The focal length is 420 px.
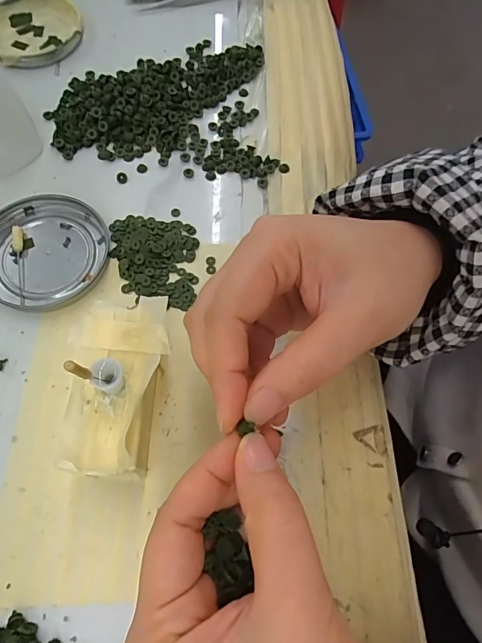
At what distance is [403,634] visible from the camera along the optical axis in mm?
190

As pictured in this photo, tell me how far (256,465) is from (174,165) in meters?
0.221

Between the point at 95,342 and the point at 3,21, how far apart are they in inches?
12.70

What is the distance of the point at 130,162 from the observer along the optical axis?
0.292m

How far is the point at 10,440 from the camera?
0.211 meters

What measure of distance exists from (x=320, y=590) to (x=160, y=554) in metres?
0.053

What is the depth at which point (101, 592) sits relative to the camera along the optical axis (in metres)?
0.187

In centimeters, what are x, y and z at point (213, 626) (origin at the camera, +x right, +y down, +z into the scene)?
(-0.9, 9.6, 13.1)

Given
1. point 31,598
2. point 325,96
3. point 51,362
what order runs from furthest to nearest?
point 325,96
point 51,362
point 31,598

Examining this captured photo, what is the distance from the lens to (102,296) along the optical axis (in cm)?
24.9

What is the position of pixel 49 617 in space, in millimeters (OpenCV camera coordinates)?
(-86, 133, 182)

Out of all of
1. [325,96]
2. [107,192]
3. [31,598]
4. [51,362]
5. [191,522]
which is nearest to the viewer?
[191,522]

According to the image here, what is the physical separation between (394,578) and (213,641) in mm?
110

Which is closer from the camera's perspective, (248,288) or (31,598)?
(248,288)

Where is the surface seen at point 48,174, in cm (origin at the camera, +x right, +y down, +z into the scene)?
(-13.3, -10.1, 28.3)

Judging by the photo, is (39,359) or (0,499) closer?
(0,499)

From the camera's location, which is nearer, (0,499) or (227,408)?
(227,408)

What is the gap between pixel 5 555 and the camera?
19.0 centimetres

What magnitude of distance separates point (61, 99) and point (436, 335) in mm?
305

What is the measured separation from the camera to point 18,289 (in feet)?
0.806

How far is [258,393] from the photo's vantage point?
0.523 feet

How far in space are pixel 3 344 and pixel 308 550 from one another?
0.195 meters

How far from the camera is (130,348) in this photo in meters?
0.202
